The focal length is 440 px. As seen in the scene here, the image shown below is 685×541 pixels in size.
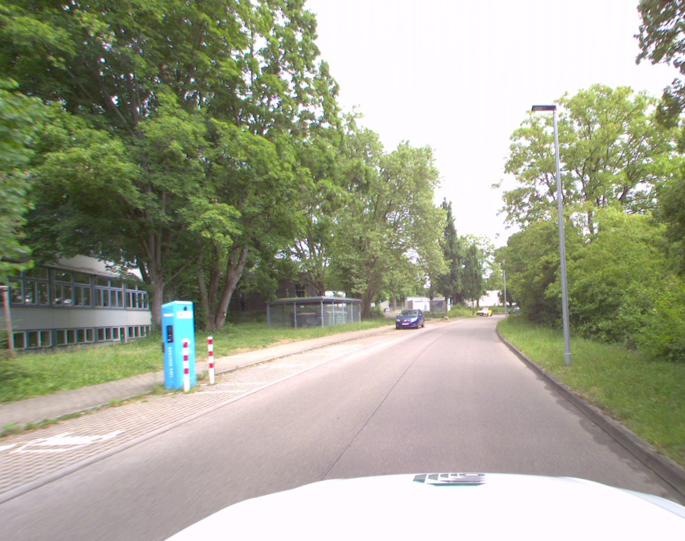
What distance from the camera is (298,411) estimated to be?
6994 mm

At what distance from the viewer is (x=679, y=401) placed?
4.75m

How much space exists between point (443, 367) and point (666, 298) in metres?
7.04

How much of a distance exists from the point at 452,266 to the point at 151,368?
41.2 meters

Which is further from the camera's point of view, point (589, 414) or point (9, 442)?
point (9, 442)

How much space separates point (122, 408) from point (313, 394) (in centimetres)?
311

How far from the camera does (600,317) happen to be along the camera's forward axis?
12712 millimetres

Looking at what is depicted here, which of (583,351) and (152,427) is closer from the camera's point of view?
(152,427)

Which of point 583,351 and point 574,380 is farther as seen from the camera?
point 583,351

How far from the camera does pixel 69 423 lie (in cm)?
739

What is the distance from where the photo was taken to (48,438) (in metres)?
6.55

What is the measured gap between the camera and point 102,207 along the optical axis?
68.5ft

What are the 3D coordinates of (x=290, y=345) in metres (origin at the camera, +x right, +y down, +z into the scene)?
(-2.05, 3.27, 20.00)

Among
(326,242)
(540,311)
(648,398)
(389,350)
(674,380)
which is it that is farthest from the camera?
(326,242)

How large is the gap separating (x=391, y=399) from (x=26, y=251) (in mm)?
7323

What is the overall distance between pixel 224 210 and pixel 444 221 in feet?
109

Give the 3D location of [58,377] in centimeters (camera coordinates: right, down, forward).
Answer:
(-594, 238, 1110)

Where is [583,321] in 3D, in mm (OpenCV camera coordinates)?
(9422, 1901, 15453)

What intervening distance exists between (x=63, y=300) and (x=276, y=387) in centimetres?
2970

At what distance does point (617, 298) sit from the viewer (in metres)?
11.9

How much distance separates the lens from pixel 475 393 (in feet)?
24.5

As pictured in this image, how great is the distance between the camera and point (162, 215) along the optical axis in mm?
19158

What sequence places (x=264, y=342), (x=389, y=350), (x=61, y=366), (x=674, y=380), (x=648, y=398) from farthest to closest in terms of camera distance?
(x=264, y=342) → (x=389, y=350) → (x=61, y=366) → (x=674, y=380) → (x=648, y=398)
